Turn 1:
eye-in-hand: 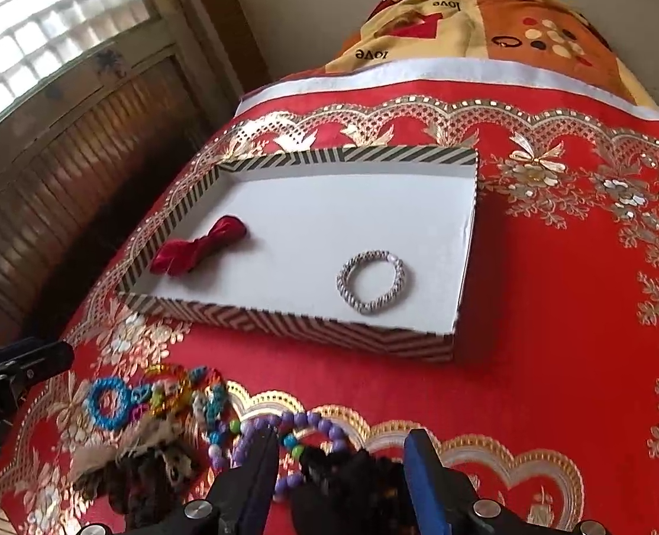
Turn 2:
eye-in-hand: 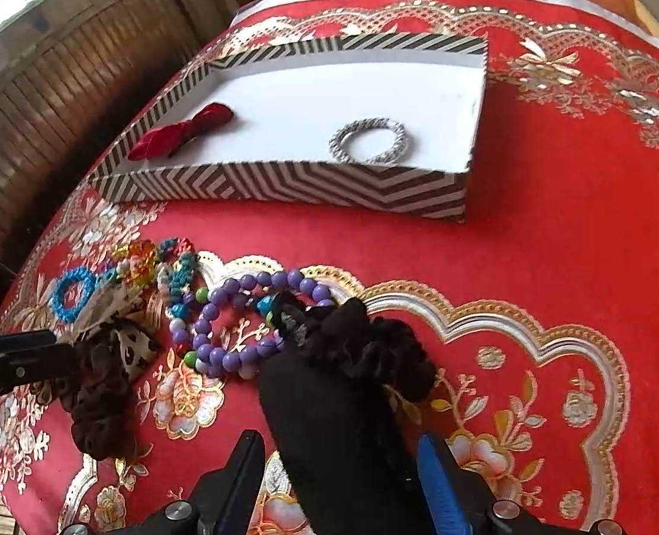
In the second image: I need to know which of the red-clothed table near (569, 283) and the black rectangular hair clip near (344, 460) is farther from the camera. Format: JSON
{"answer": "red-clothed table"}

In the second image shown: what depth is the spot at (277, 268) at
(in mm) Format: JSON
{"answer_mm": 207}

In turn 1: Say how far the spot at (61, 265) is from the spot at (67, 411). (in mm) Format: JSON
{"answer_mm": 307}

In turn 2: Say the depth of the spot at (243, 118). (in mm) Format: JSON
{"answer_mm": 330}

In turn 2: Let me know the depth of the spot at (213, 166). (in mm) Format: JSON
{"answer_mm": 222}

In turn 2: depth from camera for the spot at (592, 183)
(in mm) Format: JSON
{"answer_mm": 193}

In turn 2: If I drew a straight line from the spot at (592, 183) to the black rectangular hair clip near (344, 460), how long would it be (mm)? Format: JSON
{"answer_mm": 227}

